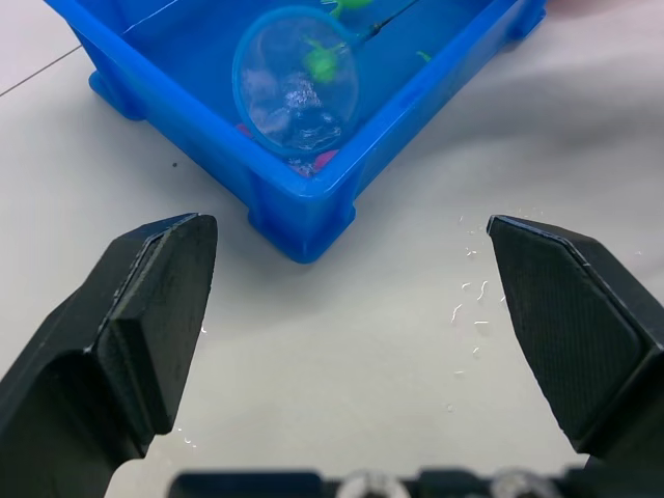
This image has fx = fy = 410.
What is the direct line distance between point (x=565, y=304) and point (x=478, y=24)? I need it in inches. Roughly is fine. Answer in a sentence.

Between point (x=565, y=304) and point (x=478, y=24), the distance is 7 inches.

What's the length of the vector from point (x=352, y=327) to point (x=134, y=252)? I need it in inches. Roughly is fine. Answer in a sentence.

A string stretched from point (x=352, y=327) to point (x=134, y=252) would measure 6 inches.

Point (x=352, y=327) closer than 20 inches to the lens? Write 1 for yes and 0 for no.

1

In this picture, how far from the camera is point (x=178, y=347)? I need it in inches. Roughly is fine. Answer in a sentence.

From where the picture was taken, point (x=178, y=347) is about 3 inches away.

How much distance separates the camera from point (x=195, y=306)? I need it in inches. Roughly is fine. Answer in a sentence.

In this image, the depth of point (x=195, y=306) is roughly 3 inches.

